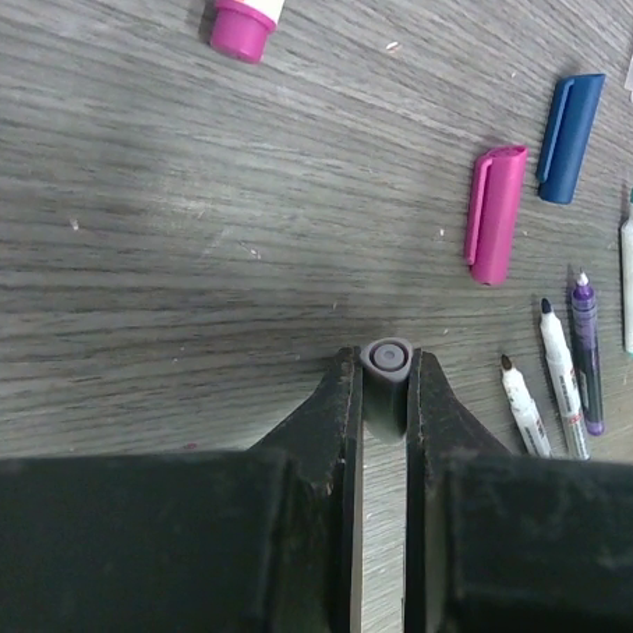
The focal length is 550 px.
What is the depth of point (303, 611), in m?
0.05
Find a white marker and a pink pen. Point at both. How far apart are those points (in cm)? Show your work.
White marker: pixel (558, 353), depth ≈ 22.5 cm
Pink pen: pixel (498, 173), depth ≈ 15.5 cm
Gap in the image plane ≈ 7.0 cm
Depth gap = 22.5 − 15.5 = 7.0 cm
Straight-line distance = √(gap in the image plane² + depth gap²) = √(7.0² + 7.0²) = 9.9 cm
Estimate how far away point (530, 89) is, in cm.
16.4
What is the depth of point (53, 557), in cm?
3.0
